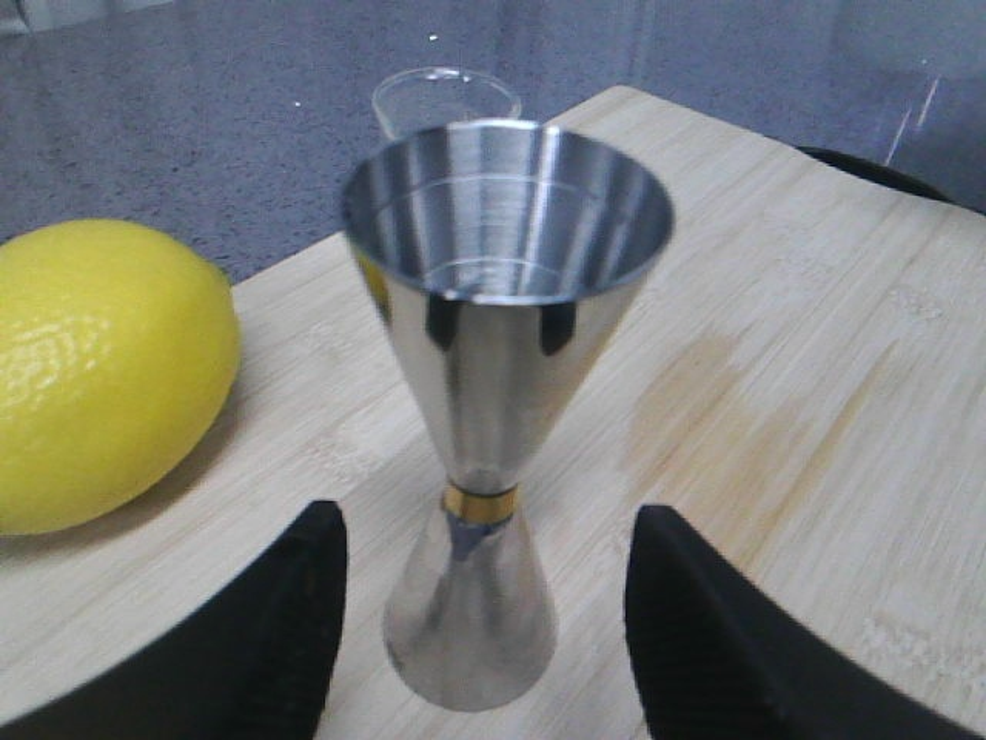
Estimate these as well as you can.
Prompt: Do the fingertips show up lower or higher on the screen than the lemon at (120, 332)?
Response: In the shot, the fingertips appear lower than the lemon at (120, 332).

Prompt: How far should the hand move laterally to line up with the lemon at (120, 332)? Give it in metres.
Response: Should be 0.083 metres to the left.

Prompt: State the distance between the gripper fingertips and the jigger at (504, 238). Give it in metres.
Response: The gap is 0.050 metres.

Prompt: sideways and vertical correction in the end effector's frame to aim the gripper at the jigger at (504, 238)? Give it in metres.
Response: Go 0.002 metres to the right and 0.044 metres up.

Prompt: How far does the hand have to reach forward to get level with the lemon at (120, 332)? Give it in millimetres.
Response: 65 millimetres or so.

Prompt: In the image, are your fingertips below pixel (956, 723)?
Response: No.

